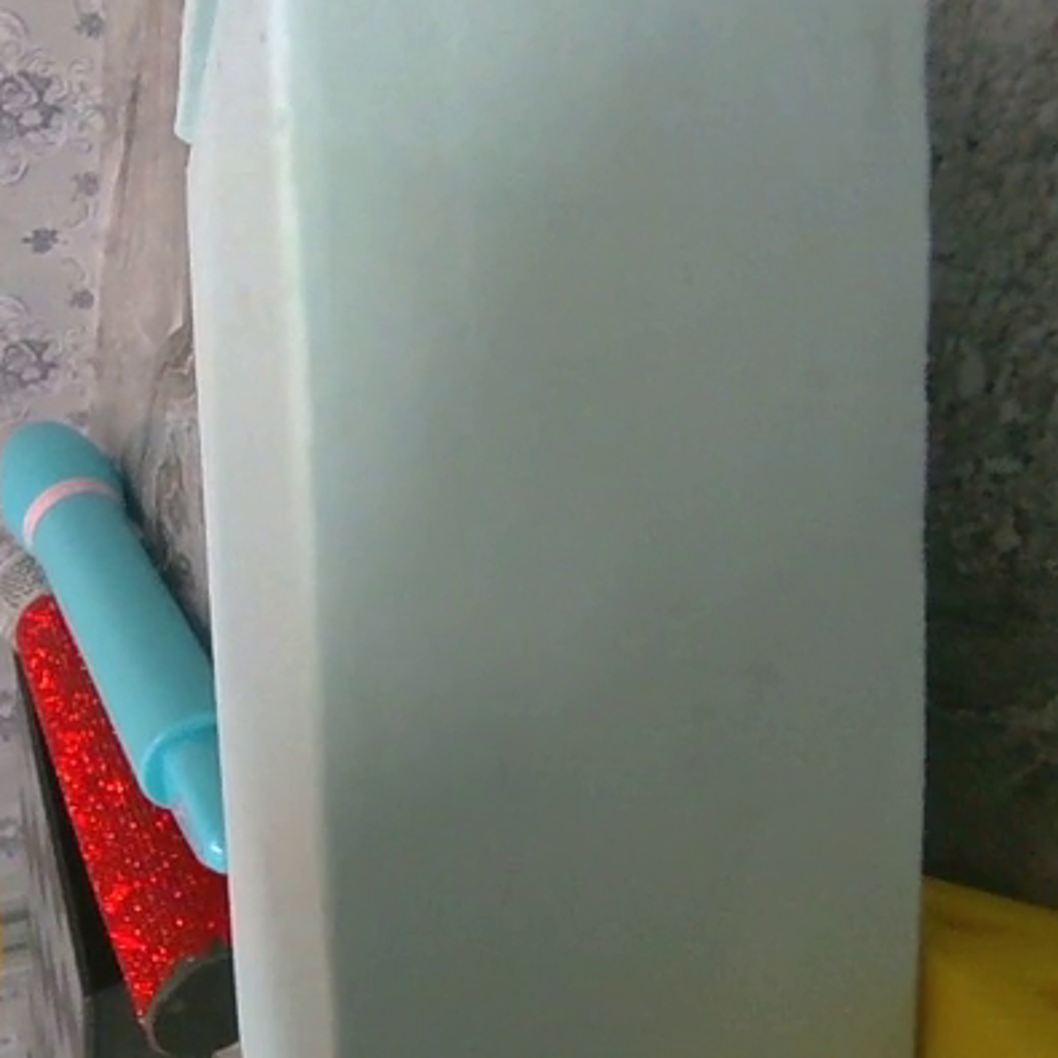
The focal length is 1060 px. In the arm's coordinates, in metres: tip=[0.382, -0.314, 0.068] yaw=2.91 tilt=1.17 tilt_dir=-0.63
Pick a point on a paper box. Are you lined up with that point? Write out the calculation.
Paper box: at (585, 555)
Spot straight below the gripper: (789, 842)
Error right in the picture ≈ 0.032 m (measured parallel to the ground, though from here the point appears left of the landing spot)
Error up in the picture ≈ 0.036 m
Picture right, in the arm's axes = (cos(yaw), sin(yaw)) = (cos(2.91), sin(2.91)) = (-0.973, 0.230)
Picture up, in the arm's axes = (-sin(yaw), cos(yaw)) = (-0.230, -0.973)
Move = error right × picture right + error up × picture up = 0.032 × (-0.973, 0.230) + 0.036 × (-0.230, -0.973) = (-0.039, -0.028) m
Target = tip + move = (0.382, -0.314) + (-0.039, -0.028) = (0.343, -0.342) m
Distance to move = √((-0.039)² + (-0.028)²) = 0.048 m
Lined up (within 0.02 m)? 0.048 ≥ 0.02, so no
